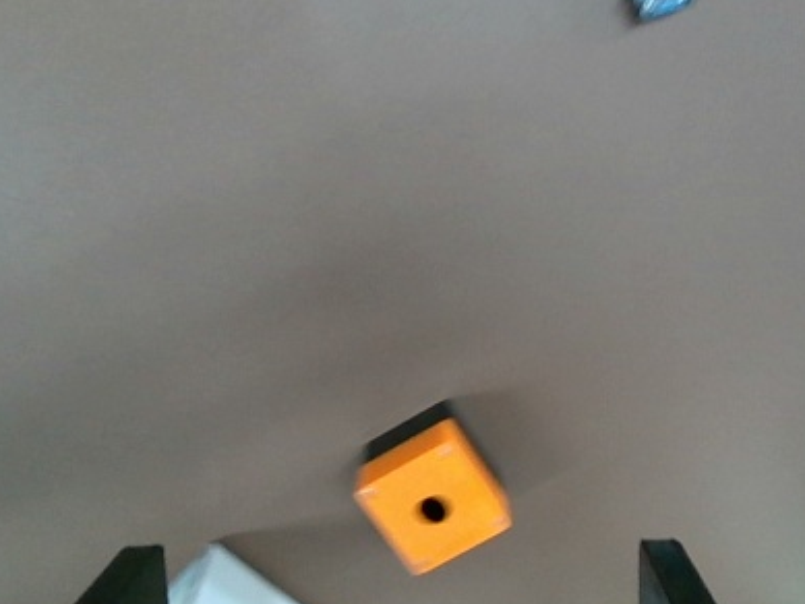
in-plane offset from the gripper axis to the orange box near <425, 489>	left: 0.6 centimeters and down: 12.6 centimeters
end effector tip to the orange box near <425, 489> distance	36.7 centimeters
